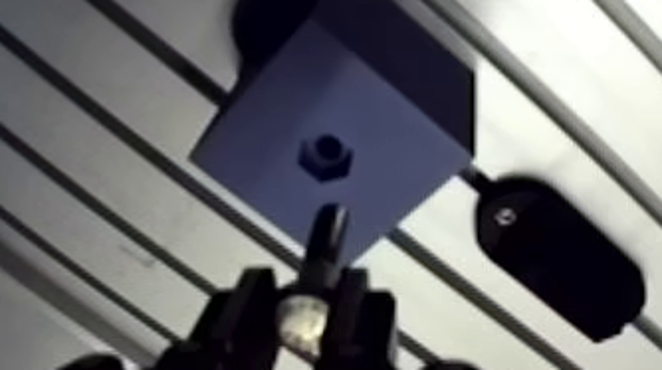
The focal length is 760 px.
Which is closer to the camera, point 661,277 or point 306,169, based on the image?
point 306,169

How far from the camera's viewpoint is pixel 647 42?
0.301 metres

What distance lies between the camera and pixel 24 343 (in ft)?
1.465

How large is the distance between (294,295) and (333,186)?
0.107m

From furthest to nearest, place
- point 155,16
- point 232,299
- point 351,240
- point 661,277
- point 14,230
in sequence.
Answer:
1. point 14,230
2. point 661,277
3. point 155,16
4. point 351,240
5. point 232,299

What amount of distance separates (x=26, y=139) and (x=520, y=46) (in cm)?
24.9

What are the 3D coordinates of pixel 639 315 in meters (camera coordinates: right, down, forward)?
(0.152, 0.065, 0.351)

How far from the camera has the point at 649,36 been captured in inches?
11.80

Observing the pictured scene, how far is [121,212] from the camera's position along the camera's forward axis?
388 mm

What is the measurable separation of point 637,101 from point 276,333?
21.2 cm

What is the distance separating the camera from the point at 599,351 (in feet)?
1.263

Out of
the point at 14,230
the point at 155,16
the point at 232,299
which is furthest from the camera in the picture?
the point at 14,230

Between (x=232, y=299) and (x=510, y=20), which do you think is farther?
(x=510, y=20)

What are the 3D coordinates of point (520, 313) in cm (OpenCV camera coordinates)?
(9.7, 6.7, 38.2)

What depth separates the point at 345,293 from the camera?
0.518ft

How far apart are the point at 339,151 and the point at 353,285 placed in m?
0.117

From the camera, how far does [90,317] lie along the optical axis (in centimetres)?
43.6

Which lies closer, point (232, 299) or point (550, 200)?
point (232, 299)

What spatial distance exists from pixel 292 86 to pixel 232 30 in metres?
0.070

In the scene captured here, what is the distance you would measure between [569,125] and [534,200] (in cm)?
3.8

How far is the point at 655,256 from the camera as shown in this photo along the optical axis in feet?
1.140

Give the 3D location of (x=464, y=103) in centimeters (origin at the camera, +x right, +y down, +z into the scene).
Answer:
(5.0, -3.1, 28.4)

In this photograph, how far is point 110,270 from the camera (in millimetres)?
412
